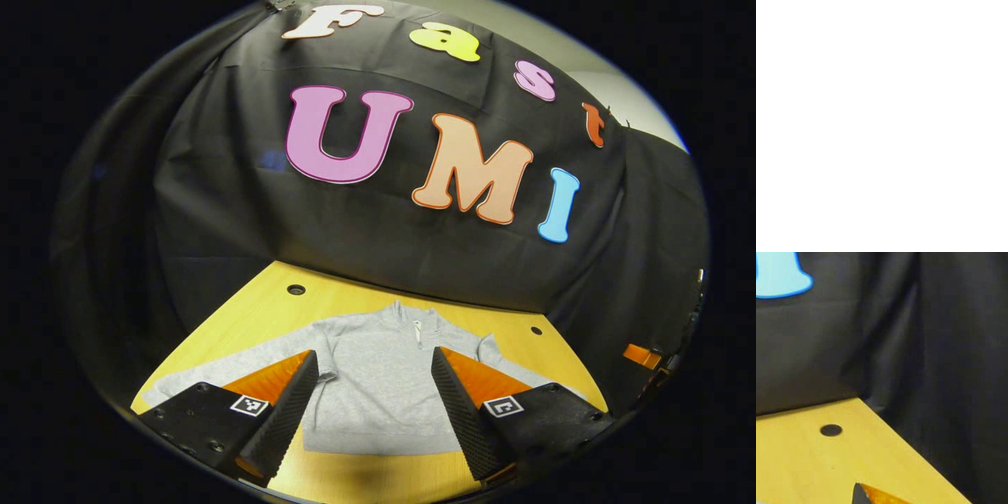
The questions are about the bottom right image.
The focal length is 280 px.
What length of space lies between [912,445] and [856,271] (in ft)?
2.397

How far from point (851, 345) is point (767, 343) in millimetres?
236

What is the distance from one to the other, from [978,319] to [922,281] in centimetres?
23.4

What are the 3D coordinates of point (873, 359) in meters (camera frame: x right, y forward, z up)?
(-0.026, 0.829, 0.062)

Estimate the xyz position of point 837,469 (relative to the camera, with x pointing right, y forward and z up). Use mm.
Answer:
(-79, 515, -210)

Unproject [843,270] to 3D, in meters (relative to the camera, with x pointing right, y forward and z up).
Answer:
(-0.085, 0.682, 0.331)

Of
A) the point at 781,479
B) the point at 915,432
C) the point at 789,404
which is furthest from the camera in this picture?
the point at 915,432

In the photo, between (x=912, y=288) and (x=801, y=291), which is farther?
(x=912, y=288)

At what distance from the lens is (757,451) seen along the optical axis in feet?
1.775

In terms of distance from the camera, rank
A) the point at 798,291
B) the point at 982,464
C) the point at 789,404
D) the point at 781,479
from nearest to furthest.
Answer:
1. the point at 781,479
2. the point at 798,291
3. the point at 789,404
4. the point at 982,464

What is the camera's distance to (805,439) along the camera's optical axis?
0.605 m

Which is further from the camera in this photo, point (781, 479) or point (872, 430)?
point (872, 430)

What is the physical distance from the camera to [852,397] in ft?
2.729

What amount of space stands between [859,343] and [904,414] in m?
0.352

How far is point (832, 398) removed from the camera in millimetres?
791

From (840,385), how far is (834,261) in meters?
0.399

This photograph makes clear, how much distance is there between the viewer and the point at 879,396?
0.876 metres

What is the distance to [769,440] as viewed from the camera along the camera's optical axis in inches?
23.11

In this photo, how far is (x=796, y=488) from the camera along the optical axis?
451mm

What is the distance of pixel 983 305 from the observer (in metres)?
0.709

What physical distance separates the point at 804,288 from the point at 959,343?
1.571ft

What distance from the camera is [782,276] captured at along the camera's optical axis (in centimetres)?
59.8

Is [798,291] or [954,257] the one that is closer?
[798,291]
